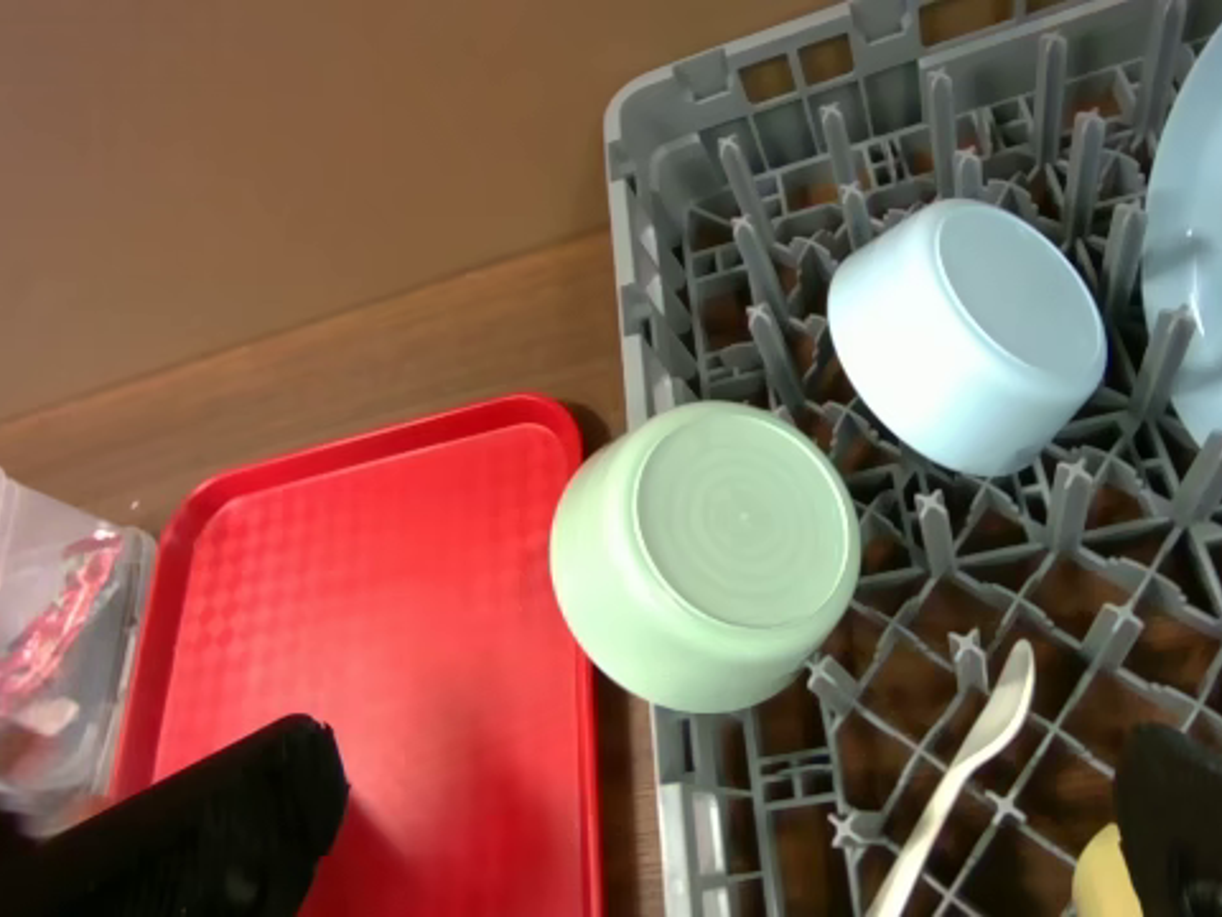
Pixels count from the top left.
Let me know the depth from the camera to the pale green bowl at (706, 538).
28.1 centimeters
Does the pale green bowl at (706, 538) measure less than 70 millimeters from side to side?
No
